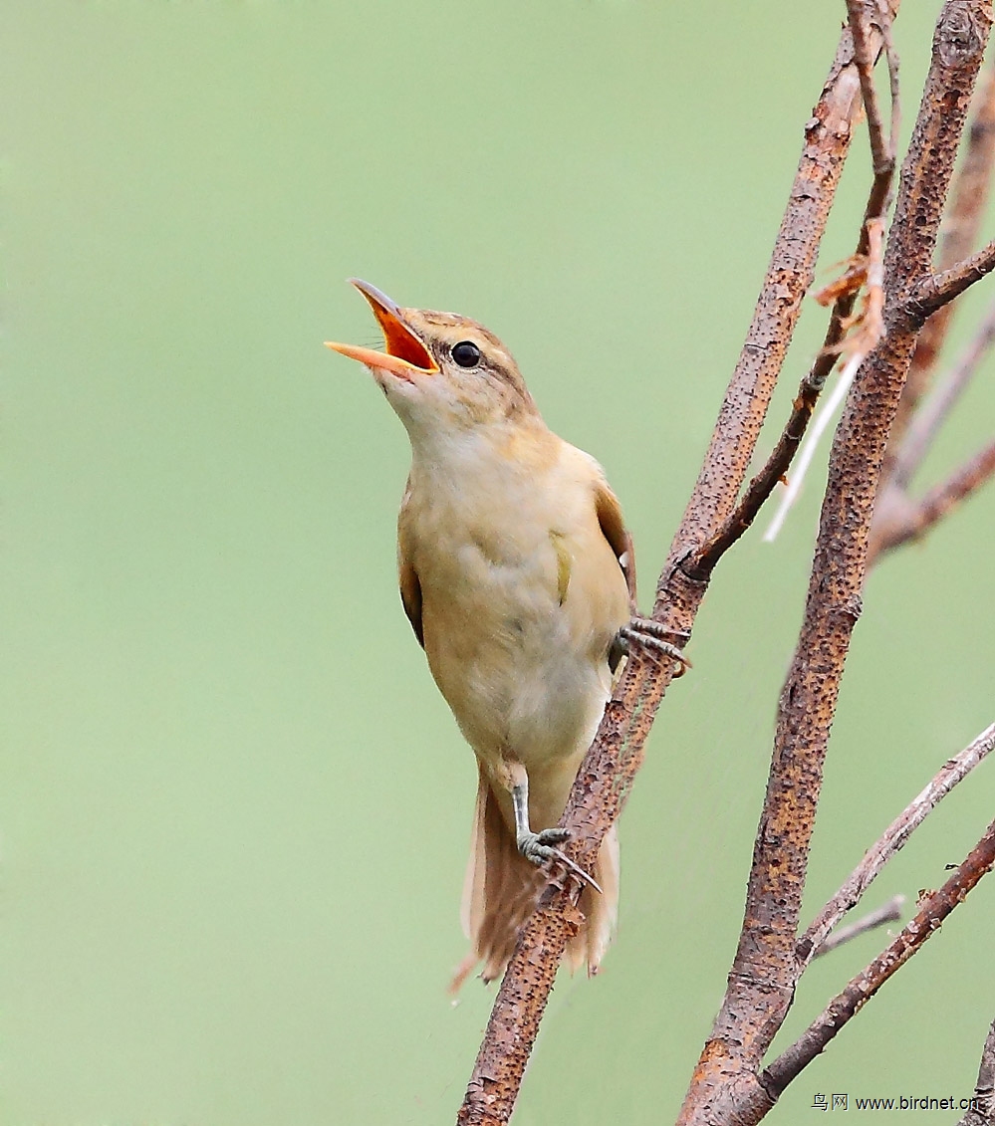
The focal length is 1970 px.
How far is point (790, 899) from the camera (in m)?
0.337
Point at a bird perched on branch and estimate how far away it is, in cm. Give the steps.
Pixel: (508, 606)
Opposite edges: (452, 313), (571, 961)
Span in pixels = sqrt((571 - 452)^2 + (961 - 313)^2) = 659 px
Actual span ≈ 15.5 cm
Distance from the camera = focal length * actual span / span in pixels = 1970 * 15.5 / 659 = 46.3 cm
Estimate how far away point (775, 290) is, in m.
0.370
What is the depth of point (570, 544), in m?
0.461
